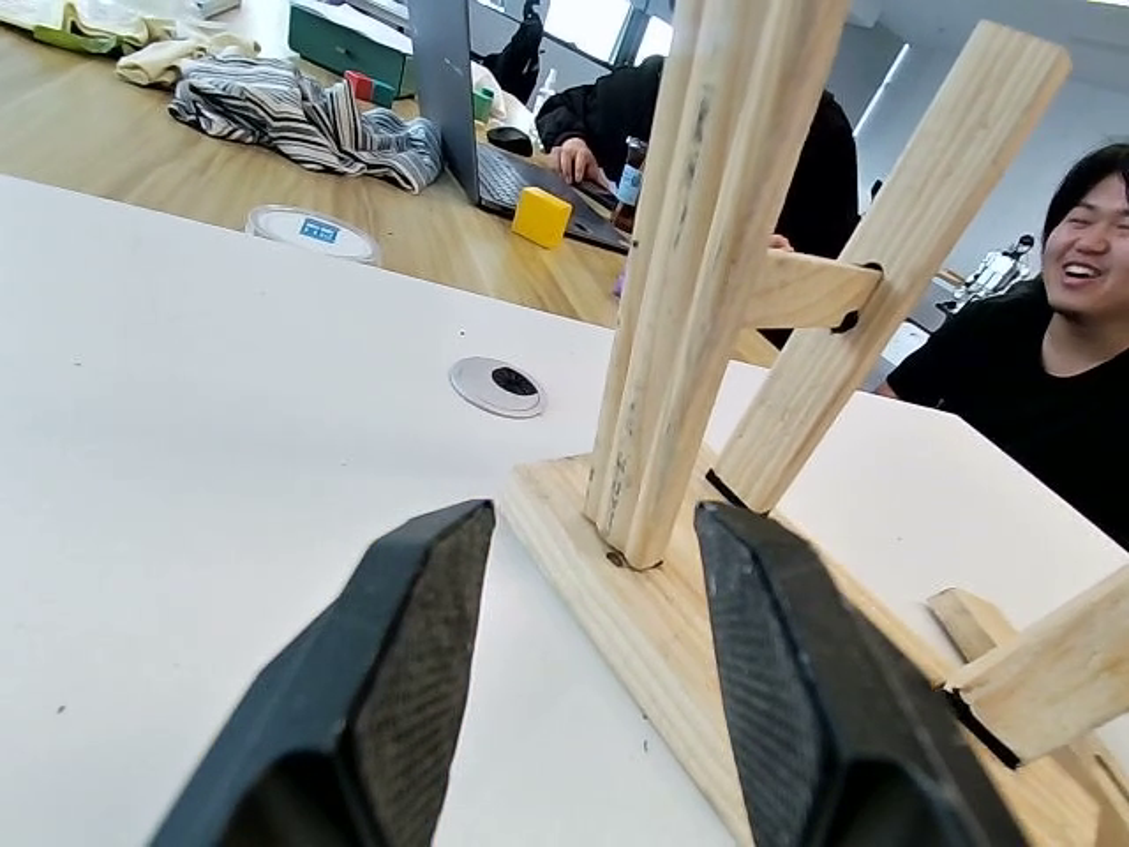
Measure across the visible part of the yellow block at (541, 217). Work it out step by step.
Physical size ≈ 6.4 cm
Endpoints: (517, 205), (565, 230)
Apparent size = sqrt((565 - 517)^2 + (230 - 205)^2) = 54 px
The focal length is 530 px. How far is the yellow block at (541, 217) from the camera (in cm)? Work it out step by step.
Depth = focal length * physical size / apparent size = 530 * 6.4 / 54 = 62.8 cm
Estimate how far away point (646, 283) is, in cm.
16.4
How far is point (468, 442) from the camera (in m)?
0.273
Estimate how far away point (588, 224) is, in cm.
79.7
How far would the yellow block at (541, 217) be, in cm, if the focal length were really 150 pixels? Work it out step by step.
Depth = focal length * physical size / apparent size = 150 * 6.4 / 54 = 17.8 cm
